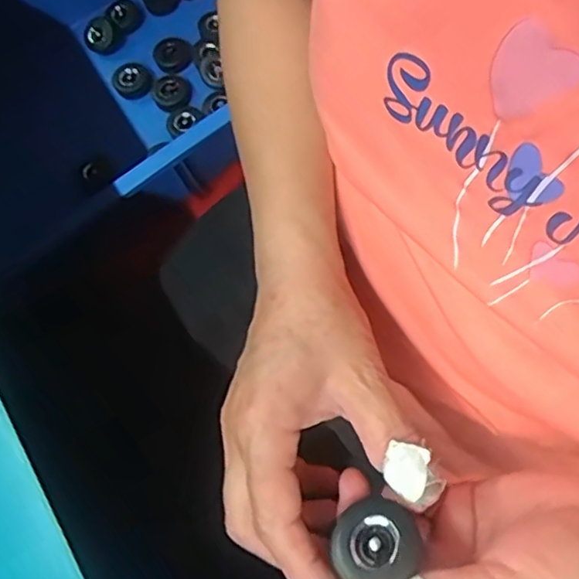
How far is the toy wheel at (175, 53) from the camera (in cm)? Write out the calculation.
Endpoints: (152, 55), (193, 55)
Actual span ~ 4.3 cm
Span in the image = 193 - 152 = 41 px
Focal length ~ 610 px
Distance = focal length * actual span / span in the image = 610 * 4.3 / 41 = 64.0 cm
